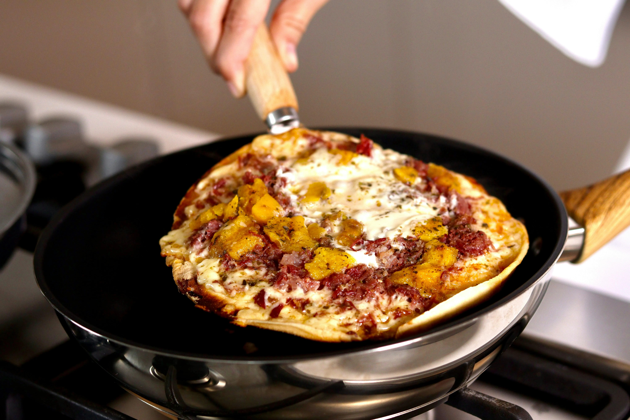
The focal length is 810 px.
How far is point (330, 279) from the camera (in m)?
0.426
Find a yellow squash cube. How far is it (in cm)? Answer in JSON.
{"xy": [328, 262], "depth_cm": 42.6}
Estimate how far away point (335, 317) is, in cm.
40.9
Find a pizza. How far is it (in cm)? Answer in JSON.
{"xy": [339, 238], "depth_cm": 44.1}
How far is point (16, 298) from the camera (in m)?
0.608
